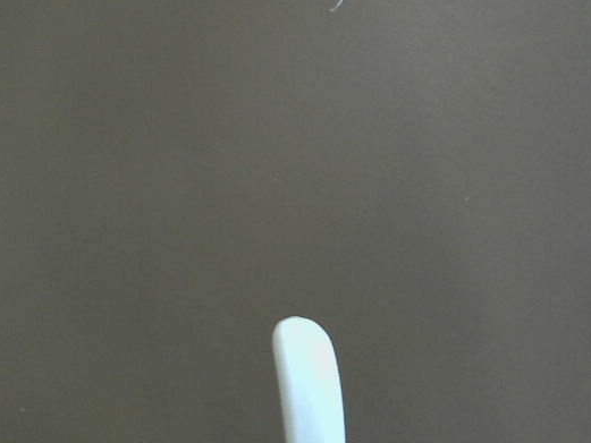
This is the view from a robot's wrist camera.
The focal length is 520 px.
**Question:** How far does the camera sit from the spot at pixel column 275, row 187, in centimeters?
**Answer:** 27.1 centimeters

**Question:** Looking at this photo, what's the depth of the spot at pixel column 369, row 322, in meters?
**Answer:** 0.251 meters

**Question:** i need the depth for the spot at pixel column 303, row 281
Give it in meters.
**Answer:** 0.259 meters

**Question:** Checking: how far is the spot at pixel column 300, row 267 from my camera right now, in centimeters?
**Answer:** 26.1 centimeters

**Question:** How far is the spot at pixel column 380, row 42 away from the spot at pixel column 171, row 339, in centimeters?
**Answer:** 18.8 centimeters

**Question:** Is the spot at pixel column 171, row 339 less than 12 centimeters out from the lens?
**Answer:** no

